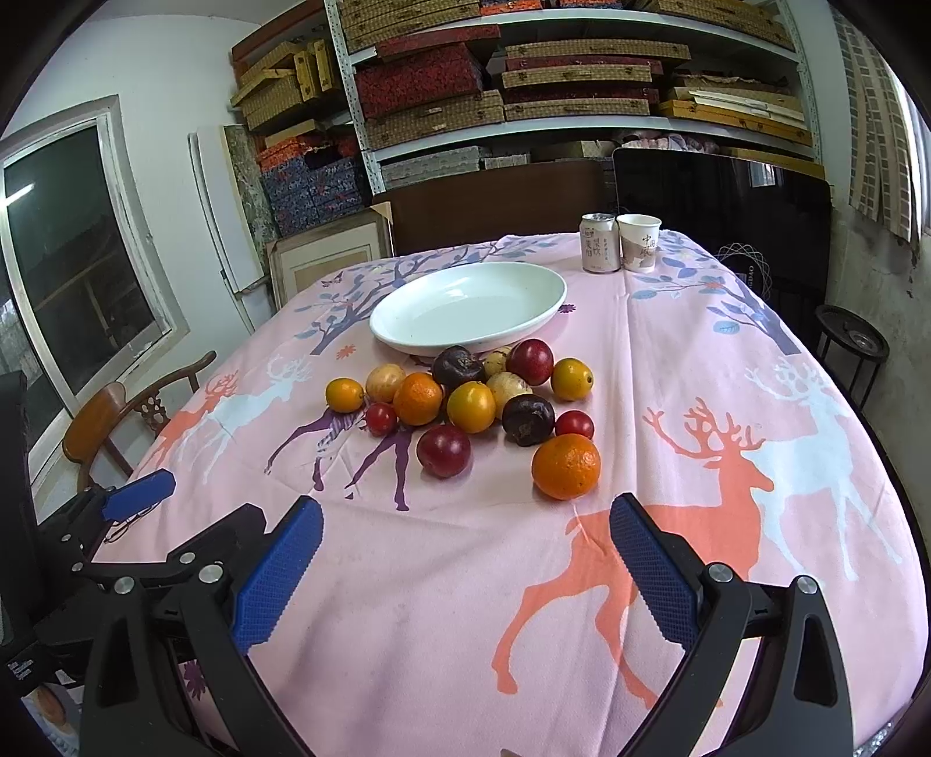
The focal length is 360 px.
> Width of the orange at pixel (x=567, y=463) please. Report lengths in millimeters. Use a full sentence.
The width across the orange at pixel (x=567, y=463) works out to 45 mm.
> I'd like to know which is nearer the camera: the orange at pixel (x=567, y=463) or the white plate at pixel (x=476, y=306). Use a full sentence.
Measured from the camera, the closer of the orange at pixel (x=567, y=463) and the white plate at pixel (x=476, y=306) is the orange.
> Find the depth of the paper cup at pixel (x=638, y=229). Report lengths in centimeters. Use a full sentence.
From the viewpoint of this photo, the paper cup at pixel (x=638, y=229) is 45.1 cm away.
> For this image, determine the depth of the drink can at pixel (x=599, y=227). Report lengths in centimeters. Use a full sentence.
The camera sees the drink can at pixel (x=599, y=227) at a depth of 47.9 cm.
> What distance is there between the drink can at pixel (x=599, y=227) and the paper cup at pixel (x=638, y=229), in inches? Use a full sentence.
Measured point to point, the drink can at pixel (x=599, y=227) and the paper cup at pixel (x=638, y=229) are 2.4 in apart.
